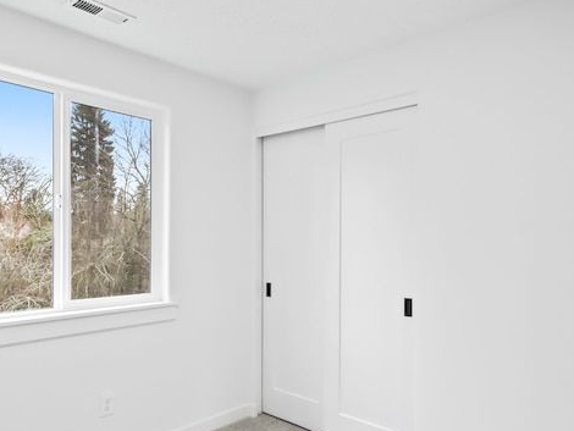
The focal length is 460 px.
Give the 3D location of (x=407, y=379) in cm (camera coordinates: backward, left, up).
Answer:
(-261, -67, -92)

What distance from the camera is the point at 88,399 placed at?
2.40 meters

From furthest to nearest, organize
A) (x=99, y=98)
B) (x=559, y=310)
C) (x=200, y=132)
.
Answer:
1. (x=200, y=132)
2. (x=99, y=98)
3. (x=559, y=310)

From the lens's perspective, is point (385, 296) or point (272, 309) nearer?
point (385, 296)

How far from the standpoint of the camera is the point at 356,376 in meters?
2.84

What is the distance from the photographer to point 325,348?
9.84 feet

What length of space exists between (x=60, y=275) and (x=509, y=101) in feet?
7.98

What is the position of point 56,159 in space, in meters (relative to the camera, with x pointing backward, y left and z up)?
(-2.44, 1.26, 0.31)

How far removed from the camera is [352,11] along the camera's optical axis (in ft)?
7.48

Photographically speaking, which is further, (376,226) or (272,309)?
(272,309)

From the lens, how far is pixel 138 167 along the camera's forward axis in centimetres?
285

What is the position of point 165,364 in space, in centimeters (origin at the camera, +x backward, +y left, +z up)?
(-280, 76, -93)

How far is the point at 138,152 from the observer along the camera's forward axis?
2.85 meters

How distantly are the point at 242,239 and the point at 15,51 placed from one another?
1.83 metres

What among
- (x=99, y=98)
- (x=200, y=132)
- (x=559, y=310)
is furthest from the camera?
(x=200, y=132)

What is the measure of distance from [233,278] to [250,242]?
308 mm

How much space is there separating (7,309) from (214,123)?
5.65 ft

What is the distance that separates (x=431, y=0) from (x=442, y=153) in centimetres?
72

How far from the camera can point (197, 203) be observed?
10.0 ft

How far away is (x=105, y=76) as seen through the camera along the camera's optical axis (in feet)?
8.39

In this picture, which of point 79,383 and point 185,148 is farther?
point 185,148

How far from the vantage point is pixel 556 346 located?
210 cm

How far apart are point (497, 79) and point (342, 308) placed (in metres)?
1.52
